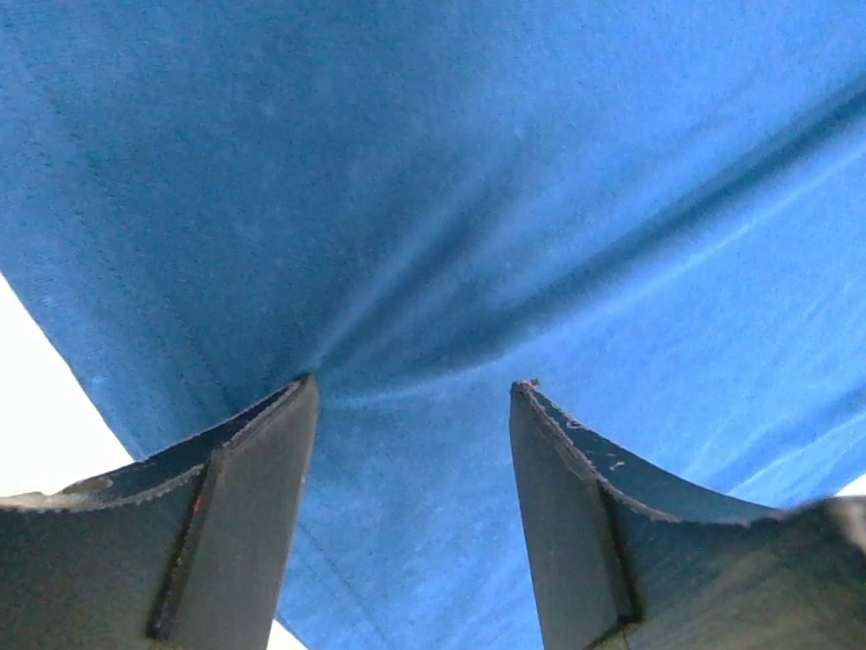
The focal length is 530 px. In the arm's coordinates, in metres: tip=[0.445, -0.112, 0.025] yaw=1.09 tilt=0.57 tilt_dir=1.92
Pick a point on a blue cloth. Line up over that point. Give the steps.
Blue cloth: at (422, 203)
Spot straight below the gripper: (399, 375)
Error right in the picture ≈ 0.008 m
Error up in the picture ≈ 0.050 m
Picture right, in the arm's axes = (cos(yaw), sin(yaw)) = (cos(1.09), sin(1.09)) = (0.462, 0.887)
Picture up, in the arm's axes = (-sin(yaw), cos(yaw)) = (-0.887, 0.462)
Move = error right · picture right + error up · picture up = 0.008 · (0.462, 0.887) + 0.050 · (-0.887, 0.462) = (-0.041, 0.030) m
Goal = tip + move = (0.445, -0.112) + (-0.041, 0.030) = (0.404, -0.082) m
Distance to move = √((-0.041)² + 0.030²) = 0.051 m
Lined up already (within 0.02 m)? 0.051 ≥ 0.02, so no
